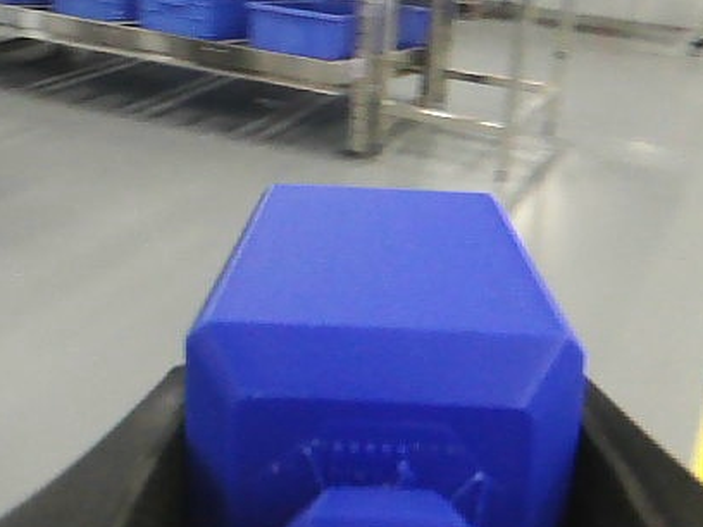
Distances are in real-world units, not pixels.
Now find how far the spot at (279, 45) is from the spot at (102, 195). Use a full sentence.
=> A straight line from the spot at (102, 195) to the spot at (279, 45) would be 2.5 feet long.
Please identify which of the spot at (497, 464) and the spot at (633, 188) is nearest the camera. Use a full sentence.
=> Of the spot at (497, 464) and the spot at (633, 188), nearest the camera position is the spot at (497, 464).
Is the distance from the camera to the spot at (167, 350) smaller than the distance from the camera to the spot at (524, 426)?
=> Nope.
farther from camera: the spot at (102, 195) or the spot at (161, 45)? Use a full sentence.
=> As for the spot at (102, 195) and the spot at (161, 45), the farther away is the spot at (161, 45).
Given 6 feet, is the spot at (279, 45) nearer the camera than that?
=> Nope.
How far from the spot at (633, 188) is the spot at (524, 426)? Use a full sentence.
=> The Euclidean distance from the spot at (524, 426) to the spot at (633, 188) measures 9.5 feet.
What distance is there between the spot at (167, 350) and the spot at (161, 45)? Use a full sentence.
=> distance from the spot at (167, 350) to the spot at (161, 45) is roughly 5.0 feet
